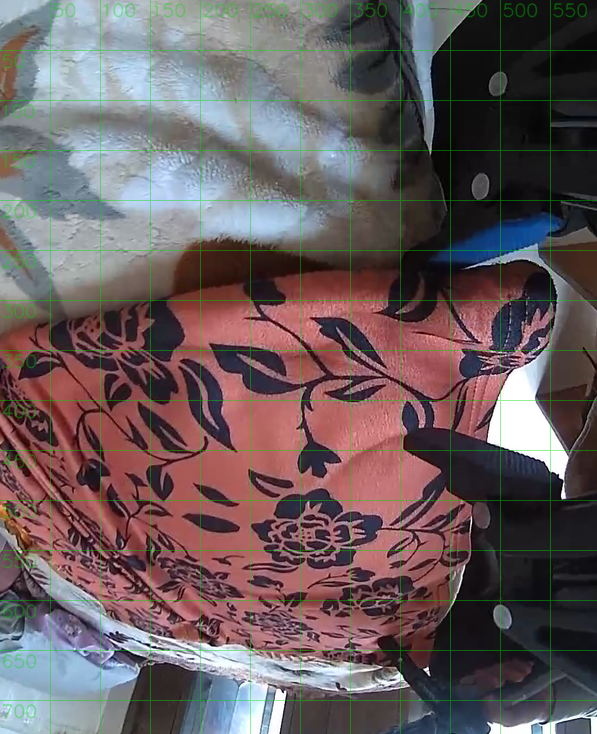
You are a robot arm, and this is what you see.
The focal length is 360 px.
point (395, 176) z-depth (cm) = 10.1
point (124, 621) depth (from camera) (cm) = 40.0
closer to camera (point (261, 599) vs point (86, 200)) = point (86, 200)
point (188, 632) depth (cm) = 37.1
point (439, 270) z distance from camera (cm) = 10.5
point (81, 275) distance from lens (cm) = 12.4
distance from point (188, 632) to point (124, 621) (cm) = 12.3
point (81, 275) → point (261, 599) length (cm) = 26.2
